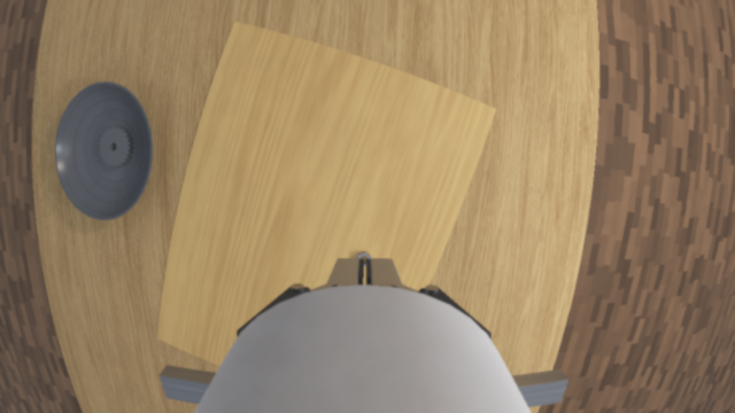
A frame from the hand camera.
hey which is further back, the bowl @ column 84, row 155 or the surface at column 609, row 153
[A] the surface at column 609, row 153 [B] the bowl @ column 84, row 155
A

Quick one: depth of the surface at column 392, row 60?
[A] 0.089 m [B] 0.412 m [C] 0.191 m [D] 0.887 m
B

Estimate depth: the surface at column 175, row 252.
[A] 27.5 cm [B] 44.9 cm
B

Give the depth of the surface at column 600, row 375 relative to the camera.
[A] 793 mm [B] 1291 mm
B

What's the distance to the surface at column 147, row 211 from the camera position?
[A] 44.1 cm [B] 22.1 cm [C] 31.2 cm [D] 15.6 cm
A

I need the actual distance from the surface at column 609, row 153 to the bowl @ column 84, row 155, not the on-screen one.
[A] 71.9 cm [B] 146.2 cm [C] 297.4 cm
B

